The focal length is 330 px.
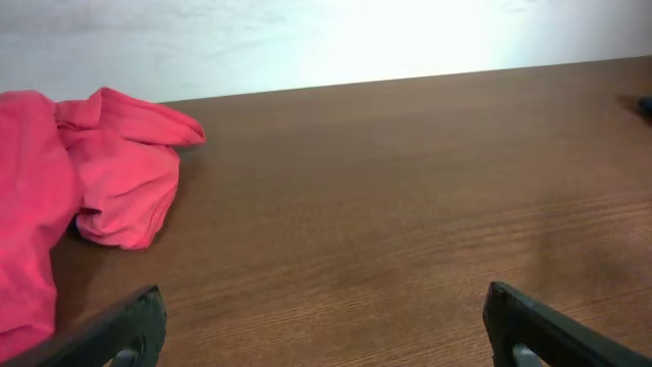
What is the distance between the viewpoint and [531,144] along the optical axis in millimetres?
446

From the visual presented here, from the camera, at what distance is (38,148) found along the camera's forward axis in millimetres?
270

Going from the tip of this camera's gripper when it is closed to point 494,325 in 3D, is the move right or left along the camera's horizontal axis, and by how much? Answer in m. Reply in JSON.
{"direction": "right", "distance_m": 0.047}

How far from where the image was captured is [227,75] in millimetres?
552

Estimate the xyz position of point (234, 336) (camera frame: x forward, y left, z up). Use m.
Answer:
(0.231, 0.065, -0.107)

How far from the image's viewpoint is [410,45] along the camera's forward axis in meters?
0.604

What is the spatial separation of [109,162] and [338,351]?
256mm

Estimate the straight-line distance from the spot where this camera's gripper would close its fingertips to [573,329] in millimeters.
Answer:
59

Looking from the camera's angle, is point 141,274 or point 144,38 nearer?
point 141,274

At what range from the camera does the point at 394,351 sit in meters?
0.225

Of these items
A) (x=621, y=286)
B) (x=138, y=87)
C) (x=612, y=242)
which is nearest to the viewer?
(x=621, y=286)

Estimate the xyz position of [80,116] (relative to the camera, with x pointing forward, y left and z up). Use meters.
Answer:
(0.330, 0.247, 0.068)

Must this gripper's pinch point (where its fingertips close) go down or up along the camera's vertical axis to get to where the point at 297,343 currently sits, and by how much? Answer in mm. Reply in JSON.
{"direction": "down", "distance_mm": 77}

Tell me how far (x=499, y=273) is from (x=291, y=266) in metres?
0.176

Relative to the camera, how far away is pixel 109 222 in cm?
27.9

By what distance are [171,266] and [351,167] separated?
219 mm

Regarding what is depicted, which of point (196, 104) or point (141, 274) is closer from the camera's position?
point (141, 274)

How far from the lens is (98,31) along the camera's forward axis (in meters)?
0.467

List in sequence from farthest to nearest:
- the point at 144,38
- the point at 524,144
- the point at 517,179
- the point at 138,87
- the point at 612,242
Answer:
the point at 138,87
the point at 144,38
the point at 524,144
the point at 517,179
the point at 612,242

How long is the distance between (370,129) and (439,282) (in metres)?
0.258

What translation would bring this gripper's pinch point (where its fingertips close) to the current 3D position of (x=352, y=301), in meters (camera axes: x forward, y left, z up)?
(0.160, -0.021, -0.057)

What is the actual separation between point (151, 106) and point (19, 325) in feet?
0.844

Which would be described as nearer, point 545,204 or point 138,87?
point 545,204

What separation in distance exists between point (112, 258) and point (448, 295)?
11.19 inches

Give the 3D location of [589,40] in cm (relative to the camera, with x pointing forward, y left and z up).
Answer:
(70.3, -56.4, 30.9)

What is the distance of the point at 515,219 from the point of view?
32.9cm

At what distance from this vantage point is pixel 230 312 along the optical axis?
246mm
